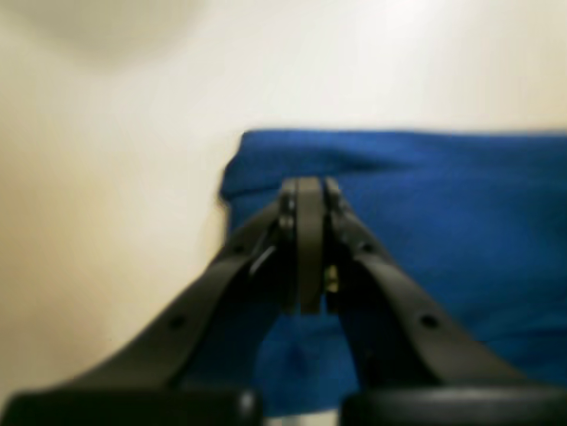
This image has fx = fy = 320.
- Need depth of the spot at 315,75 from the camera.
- From the lens, the spot at 315,75 is about 179 mm away.
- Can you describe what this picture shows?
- In a blurry close-up, the dark fingers of a gripper come together above a piece of blue fabric spread on a light-coloured surface.
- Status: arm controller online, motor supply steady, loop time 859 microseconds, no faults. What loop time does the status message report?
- The reported loop time is 859 microseconds.
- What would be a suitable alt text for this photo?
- A dark gripper reaches over a blue cloth lying on a pale surface.
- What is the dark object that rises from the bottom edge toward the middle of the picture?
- A gripper
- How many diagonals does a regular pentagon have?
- A regular pentagon has five diagonals.
